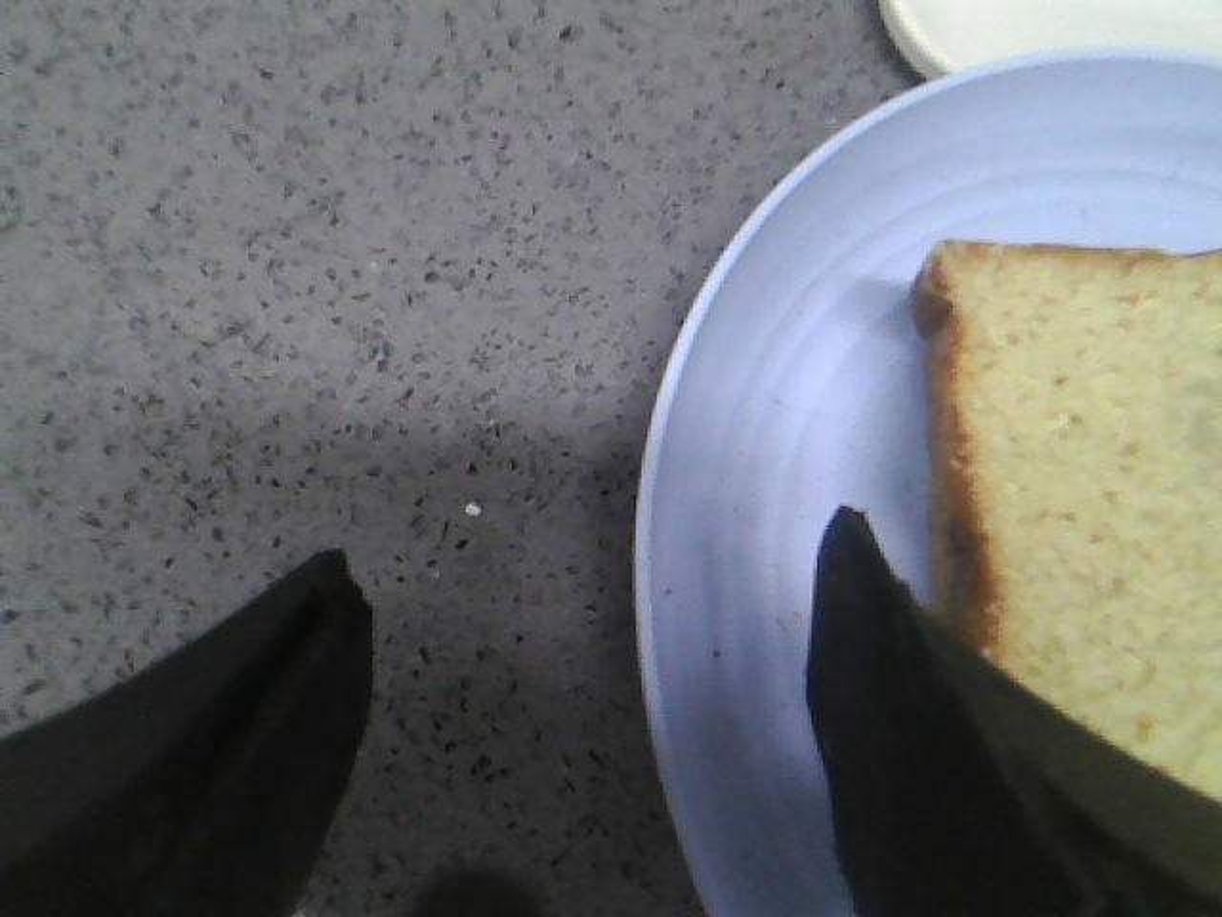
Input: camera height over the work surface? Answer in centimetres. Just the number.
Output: 17.8
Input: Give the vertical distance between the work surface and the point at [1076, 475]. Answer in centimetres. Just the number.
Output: 2.5
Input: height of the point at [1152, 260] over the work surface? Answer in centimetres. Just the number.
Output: 2.5
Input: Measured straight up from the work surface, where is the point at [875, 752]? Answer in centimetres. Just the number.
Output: 7.9
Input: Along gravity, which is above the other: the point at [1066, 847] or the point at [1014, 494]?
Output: point at [1066, 847]
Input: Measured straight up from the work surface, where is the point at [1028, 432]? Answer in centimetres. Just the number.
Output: 2.5
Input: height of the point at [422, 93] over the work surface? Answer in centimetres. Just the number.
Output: 0.0
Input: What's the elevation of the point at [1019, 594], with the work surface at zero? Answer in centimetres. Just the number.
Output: 2.5
